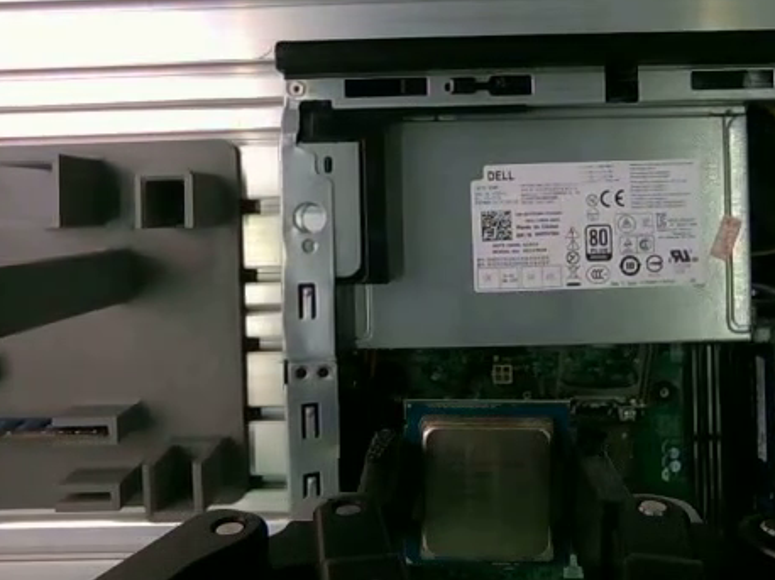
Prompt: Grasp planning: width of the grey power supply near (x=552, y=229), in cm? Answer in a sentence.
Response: For the grey power supply near (x=552, y=229), the width is 10.9cm.

